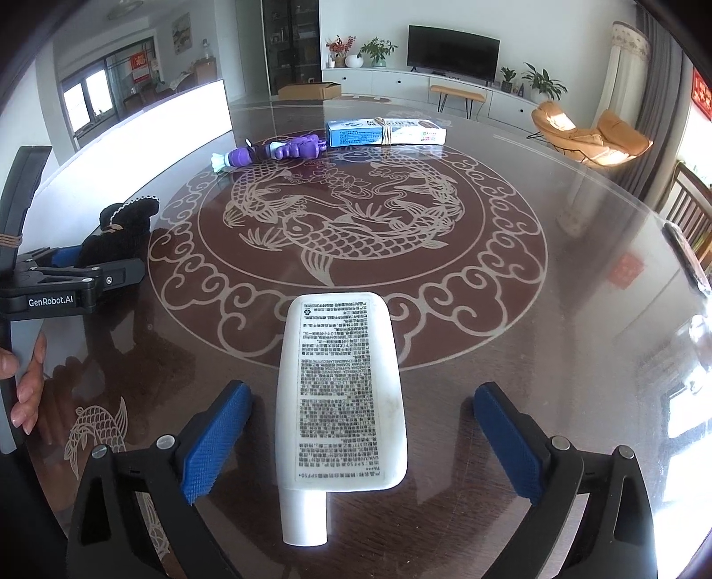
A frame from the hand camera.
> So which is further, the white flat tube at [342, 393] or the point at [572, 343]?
I'd go with the point at [572, 343].
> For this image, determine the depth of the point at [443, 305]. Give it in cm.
The depth is 14.2 cm.
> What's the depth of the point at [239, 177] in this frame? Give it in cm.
The camera is 23.7 cm from the point at [239, 177].
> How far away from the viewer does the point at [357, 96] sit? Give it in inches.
The camera is 86.9 in from the point at [357, 96].
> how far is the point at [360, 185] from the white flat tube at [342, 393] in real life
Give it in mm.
Best guess: 180 mm.
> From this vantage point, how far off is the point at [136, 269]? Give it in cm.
The camera is 15.1 cm from the point at [136, 269].
